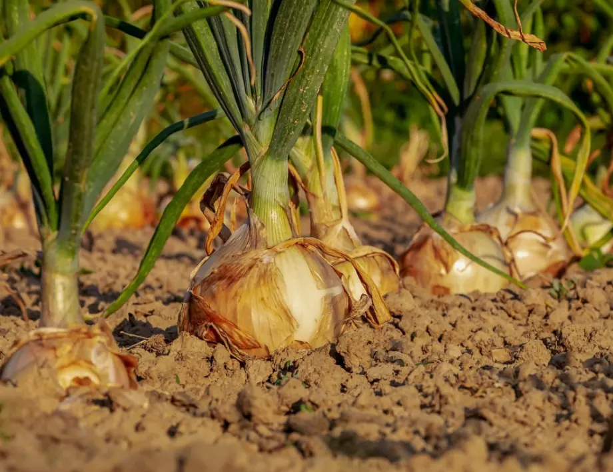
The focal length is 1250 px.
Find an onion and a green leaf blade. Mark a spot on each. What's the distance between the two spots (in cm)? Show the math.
Onion: pixel (272, 296), depth: about 64.1 cm
Green leaf blade: pixel (175, 215), depth: about 67.0 cm
Difference in the image plane: about 6.8 cm
Depth difference = 67.0 - 64.1 = 2.9 cm
Straight-line distance = sqrt(difference in the image plane^2 + depth difference^2) = sqrt(6.8^2 + 2.9^2) = 7.4 cm
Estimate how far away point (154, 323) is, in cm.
73.7
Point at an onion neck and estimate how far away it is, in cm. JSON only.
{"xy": [60, 285], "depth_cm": 59.1}
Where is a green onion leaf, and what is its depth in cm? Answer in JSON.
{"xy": [412, 201], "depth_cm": 71.5}
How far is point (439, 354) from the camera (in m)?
0.66
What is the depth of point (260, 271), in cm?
64.4
